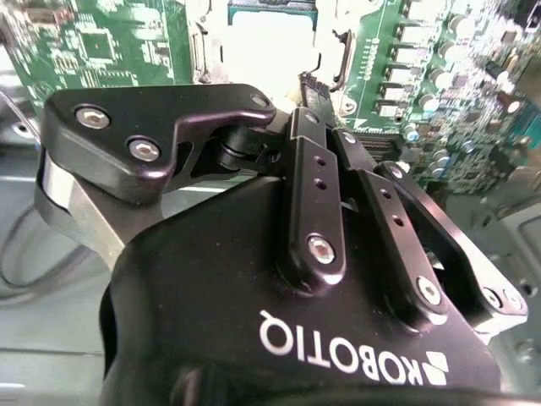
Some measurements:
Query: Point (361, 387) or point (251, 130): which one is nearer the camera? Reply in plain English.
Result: Comparing how far point (361, 387) and point (251, 130) are from the camera, the nearer is point (361, 387).
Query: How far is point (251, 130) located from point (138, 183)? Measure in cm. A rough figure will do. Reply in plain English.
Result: The Euclidean distance from point (251, 130) to point (138, 183) measures 6 centimetres.
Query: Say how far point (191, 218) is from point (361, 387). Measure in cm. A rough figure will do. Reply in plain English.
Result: The 3D distance between point (191, 218) and point (361, 387) comes to 5 centimetres.
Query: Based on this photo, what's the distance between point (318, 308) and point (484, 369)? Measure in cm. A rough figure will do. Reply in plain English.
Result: Measured point to point, point (318, 308) and point (484, 369) are 4 centimetres apart.
